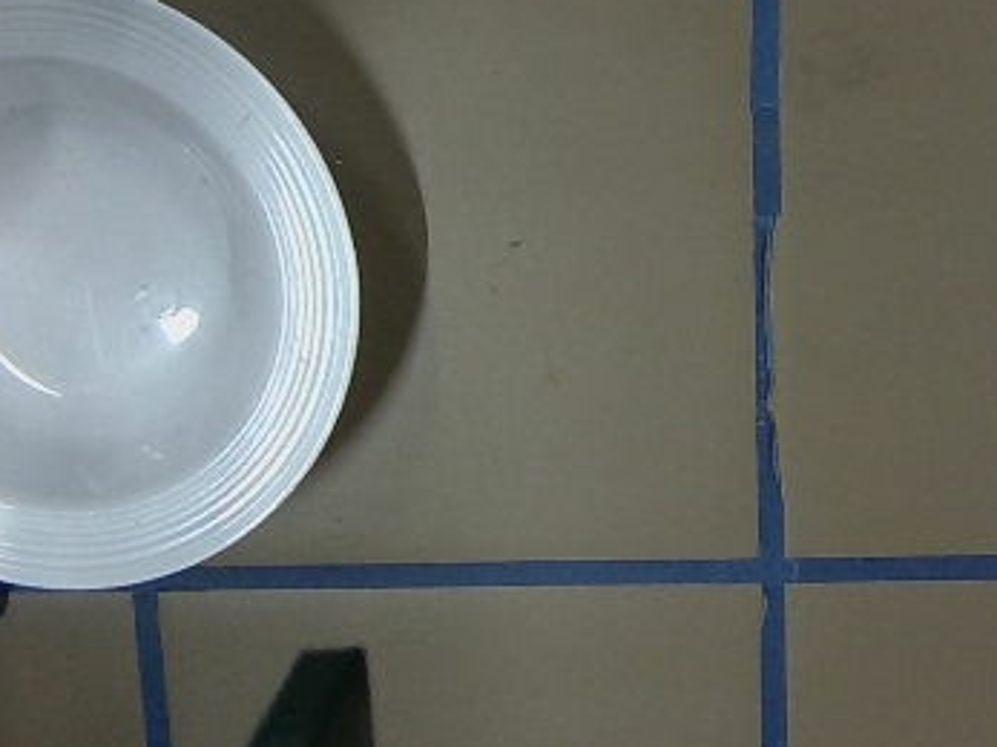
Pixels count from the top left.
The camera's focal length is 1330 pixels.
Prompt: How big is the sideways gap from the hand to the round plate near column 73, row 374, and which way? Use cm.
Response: left: 23.7

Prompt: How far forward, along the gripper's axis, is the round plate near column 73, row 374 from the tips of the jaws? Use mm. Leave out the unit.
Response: 337

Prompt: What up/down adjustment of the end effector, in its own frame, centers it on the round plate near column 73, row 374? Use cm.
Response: down: 4.3

